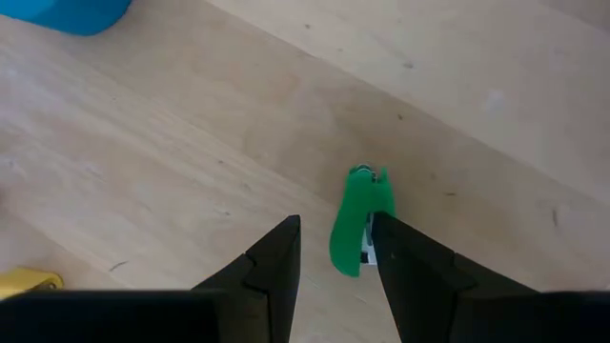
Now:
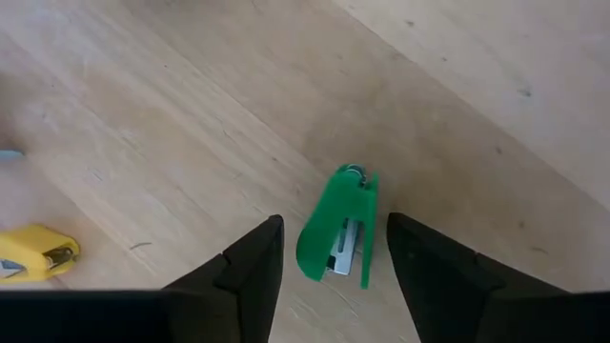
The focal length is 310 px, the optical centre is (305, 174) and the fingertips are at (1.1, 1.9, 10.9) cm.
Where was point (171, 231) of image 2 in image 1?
[143, 245]
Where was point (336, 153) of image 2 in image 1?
[272, 147]
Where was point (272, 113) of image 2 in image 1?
[211, 123]
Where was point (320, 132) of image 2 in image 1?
[254, 131]
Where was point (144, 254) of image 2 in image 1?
[123, 273]
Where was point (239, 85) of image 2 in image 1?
[179, 103]
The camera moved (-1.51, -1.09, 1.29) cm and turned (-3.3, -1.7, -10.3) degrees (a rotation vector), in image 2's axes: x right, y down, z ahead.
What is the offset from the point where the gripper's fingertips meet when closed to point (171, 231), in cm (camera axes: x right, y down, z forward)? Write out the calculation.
In image 1: (143, 245)
Lens distortion: small
Corrected for the turn = (143, 245) rotated by (3.3, 1.7, 10.3) degrees = (148, 197)
Shift in y = 197 - 231 = -34 px
Pixels from centre = 197 - 174 = 23 px
Depth = (focal length * move down - pixels from centre * move ahead) / shift = (310 * (-1.09) - 23 * 1.29) / (-34) = (-337.9 - 29.67) / (-34) = -367.57 / (-34) = 10.8 cm
Right of the camera = (x - centre x) * depth / focal length = (171 - 305) * 10.8 / 310 = -4.7 cm
Down from the camera = (y - centre y) * depth / focal length = (231 - 174) * 10.8 / 310 = 2.0 cm
From the fingertips = (right, down, depth) - fingertips = (-4.7, 2.0, 10.8) - (1.1, 1.9, 10.9) = (-5.8, 0.1, -0.1) cm
Would closing now pinch that exact spot? no
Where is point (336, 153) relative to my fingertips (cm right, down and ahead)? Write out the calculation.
In image 1: (272, 147)
Lens distortion: small
Corrected for the turn = (272, 147) rotated by (3.3, 1.7, 10.3) degrees = (288, 124)
Shift in x = 288 - 336 = -48 px
Pixels from centre = 288 - 305 = -17 px
Depth = (focal length * move right - pixels from centre * move ahead) / shift = (310 * (-1.51) - (-17) * 1.29) / (-48) = (-468.1 - (-21.93)) / (-48) = -446.17 / (-48) = 9.3 cm
Right of the camera = (x - centre x) * depth / focal length = (336 - 305) * 9.3 / 310 = 0.9 cm
Down from the camera = (y - centre y) * depth / focal length = (153 - 174) * 9.3 / 310 = -0.6 cm
From the fingertips = (right, down, depth) - fingertips = (0.9, -0.6, 9.3) - (1.1, 1.9, 10.9) = (-0.2, -2.5, -1.6) cm
Would closing now pinch that exact spot? no
